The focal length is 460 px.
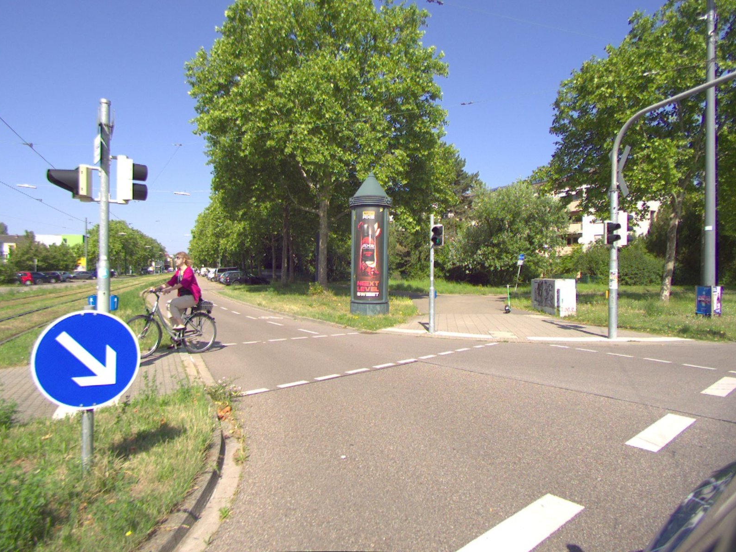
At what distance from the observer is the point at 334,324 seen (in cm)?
1424

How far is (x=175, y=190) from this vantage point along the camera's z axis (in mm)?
39010

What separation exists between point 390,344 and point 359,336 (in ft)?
5.05

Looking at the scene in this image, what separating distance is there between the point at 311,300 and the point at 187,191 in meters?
23.4

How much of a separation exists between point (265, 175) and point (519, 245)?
2229 centimetres

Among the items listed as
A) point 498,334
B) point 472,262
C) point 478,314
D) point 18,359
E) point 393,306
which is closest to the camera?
point 18,359

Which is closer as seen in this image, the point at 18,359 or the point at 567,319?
the point at 18,359

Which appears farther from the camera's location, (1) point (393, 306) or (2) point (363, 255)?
(1) point (393, 306)

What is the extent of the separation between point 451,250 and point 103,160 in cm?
4060

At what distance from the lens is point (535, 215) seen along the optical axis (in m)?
38.7

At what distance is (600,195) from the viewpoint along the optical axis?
808 inches

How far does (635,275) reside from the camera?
46.4 meters

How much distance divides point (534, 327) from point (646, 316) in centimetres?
508

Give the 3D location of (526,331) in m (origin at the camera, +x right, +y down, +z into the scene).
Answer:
(4.42, 1.50, 13.15)

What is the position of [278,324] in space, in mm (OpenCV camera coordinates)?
(-2721, 1424, 13691)

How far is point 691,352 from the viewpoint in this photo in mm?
9762

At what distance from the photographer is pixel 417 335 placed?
12190 millimetres

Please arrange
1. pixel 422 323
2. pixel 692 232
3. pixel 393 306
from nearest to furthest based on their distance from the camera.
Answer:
pixel 422 323
pixel 393 306
pixel 692 232

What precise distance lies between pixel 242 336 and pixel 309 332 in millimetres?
2049

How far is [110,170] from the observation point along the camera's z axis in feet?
19.5

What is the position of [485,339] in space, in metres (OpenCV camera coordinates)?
(2.91, 1.51, 11.65)

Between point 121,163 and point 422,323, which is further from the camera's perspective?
point 422,323

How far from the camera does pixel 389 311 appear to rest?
17644mm
